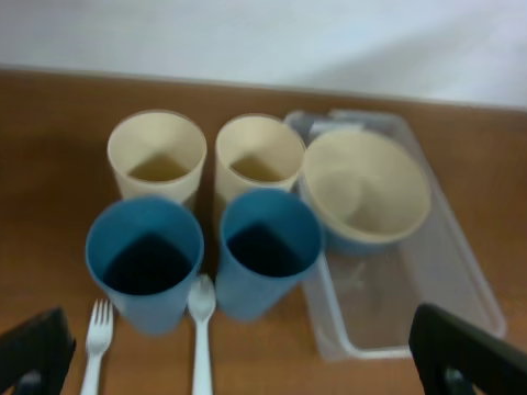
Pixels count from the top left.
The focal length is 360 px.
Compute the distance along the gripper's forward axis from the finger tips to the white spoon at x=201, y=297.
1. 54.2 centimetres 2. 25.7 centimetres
2
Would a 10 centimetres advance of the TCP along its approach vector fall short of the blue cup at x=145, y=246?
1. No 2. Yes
2
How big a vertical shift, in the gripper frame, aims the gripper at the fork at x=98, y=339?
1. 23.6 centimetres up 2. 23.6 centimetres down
2
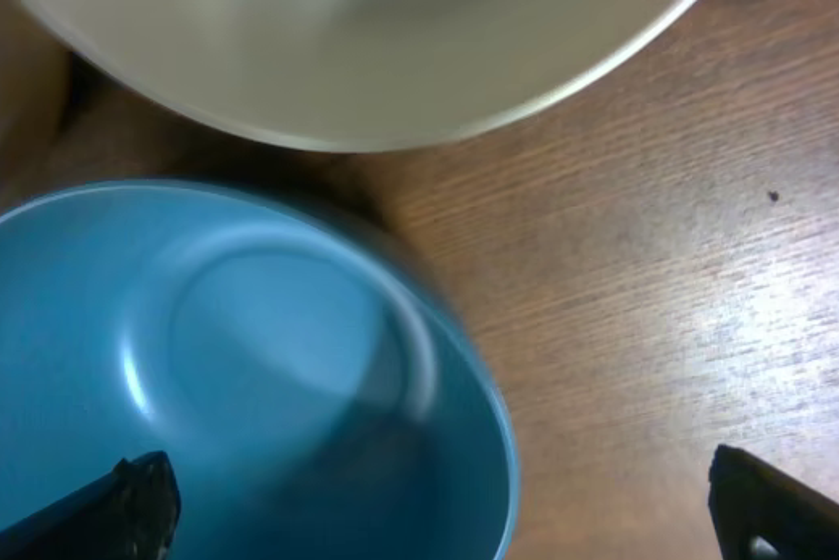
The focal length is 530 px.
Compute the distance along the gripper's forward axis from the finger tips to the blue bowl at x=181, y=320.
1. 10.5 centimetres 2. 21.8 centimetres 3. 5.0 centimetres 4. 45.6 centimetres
1
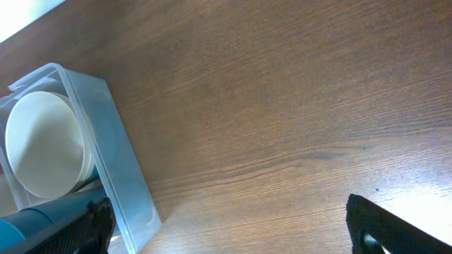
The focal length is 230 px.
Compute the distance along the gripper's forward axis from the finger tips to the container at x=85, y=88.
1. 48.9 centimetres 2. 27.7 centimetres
2
